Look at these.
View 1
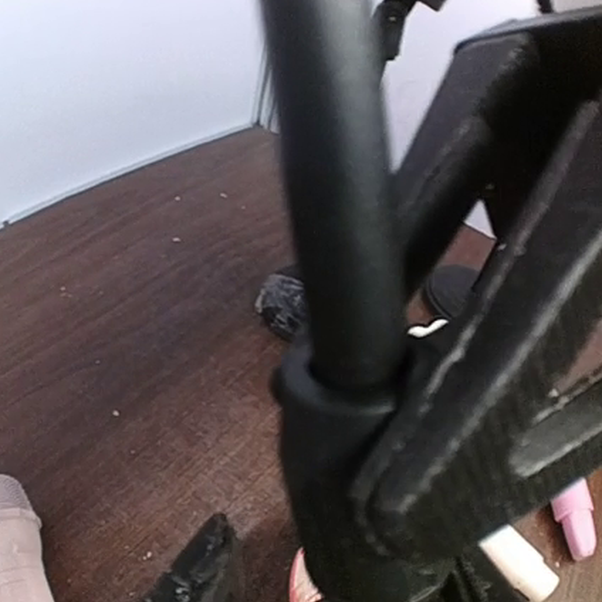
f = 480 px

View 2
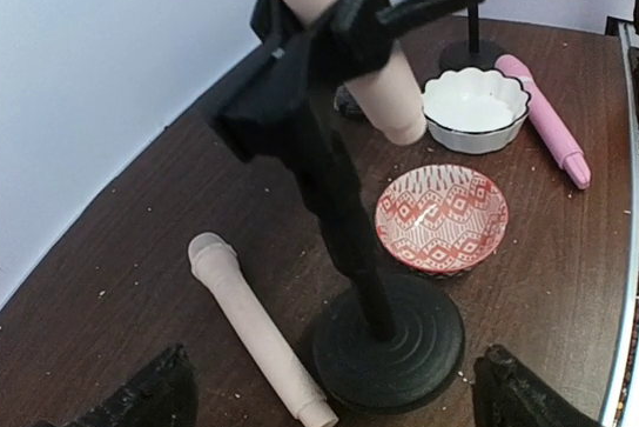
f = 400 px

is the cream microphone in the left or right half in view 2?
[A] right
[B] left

B

